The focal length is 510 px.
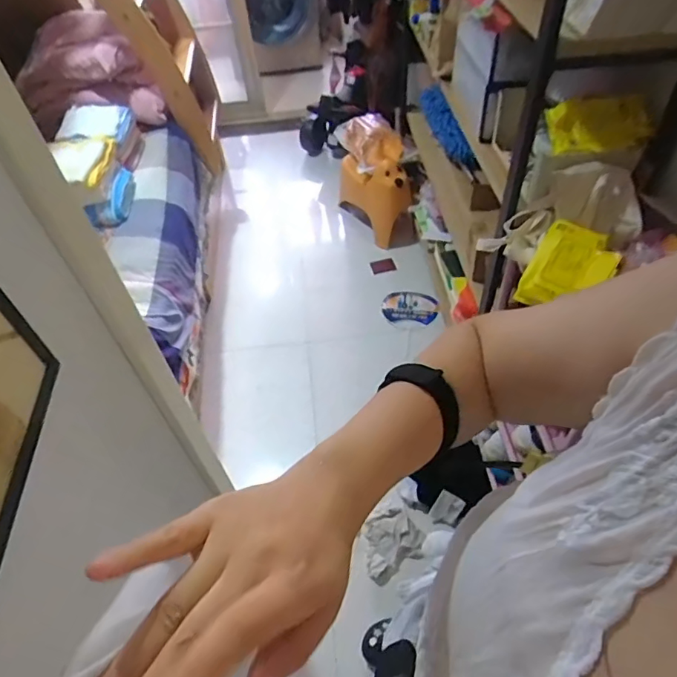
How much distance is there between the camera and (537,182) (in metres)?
1.027

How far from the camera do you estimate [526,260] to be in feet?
3.475

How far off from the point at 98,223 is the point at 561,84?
1.409 metres

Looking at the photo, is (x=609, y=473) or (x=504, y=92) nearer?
(x=609, y=473)

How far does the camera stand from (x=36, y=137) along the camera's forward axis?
44.4 cm

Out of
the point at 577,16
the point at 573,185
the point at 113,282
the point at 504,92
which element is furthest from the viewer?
the point at 504,92

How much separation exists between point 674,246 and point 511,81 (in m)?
0.594

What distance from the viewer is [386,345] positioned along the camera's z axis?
200.9 cm

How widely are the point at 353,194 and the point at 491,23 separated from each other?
1.168 meters

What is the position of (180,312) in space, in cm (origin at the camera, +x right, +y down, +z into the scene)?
(-49.7, -8.3, 161.3)

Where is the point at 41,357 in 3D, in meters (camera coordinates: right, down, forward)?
(-0.219, 0.014, 0.378)

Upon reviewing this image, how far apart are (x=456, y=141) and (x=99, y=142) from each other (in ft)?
4.307

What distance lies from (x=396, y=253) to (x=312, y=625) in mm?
2181

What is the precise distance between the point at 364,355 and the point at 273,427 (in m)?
0.447

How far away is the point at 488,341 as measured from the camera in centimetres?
39.8

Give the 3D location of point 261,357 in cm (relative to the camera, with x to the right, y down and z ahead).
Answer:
(-29.9, 7.4, 199.5)

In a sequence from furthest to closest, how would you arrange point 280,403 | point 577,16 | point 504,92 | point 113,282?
point 280,403
point 504,92
point 577,16
point 113,282

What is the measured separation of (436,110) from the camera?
2.155 m

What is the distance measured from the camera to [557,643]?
24.7 cm

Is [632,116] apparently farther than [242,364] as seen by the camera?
No

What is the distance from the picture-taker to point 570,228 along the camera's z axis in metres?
1.006

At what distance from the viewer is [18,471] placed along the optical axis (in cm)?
34.3
